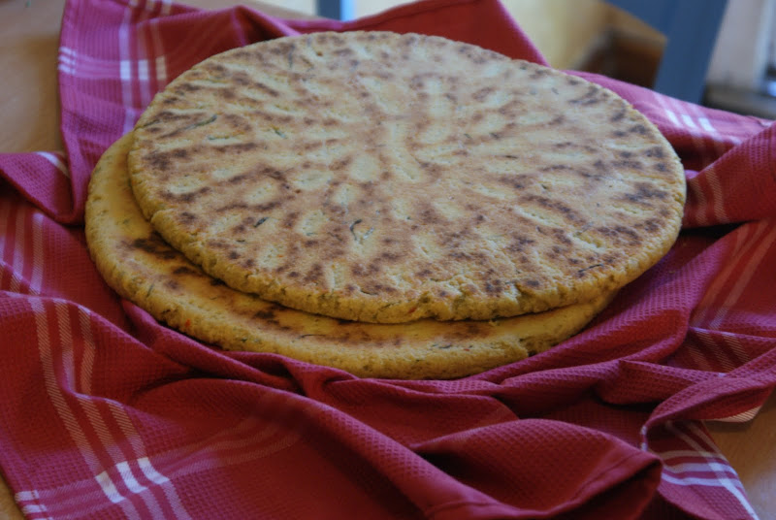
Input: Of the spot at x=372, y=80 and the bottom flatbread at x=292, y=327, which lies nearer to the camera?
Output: The bottom flatbread at x=292, y=327 sits closer.
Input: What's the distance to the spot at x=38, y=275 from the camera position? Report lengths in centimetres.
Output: Around 58.8 cm.
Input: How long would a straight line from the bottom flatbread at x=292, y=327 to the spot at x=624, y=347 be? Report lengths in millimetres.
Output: My estimate is 153 mm.
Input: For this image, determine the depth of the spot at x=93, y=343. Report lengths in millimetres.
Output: Roughly 541 mm from the viewpoint.
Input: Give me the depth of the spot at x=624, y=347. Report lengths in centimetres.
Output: Roughly 56.1 cm.
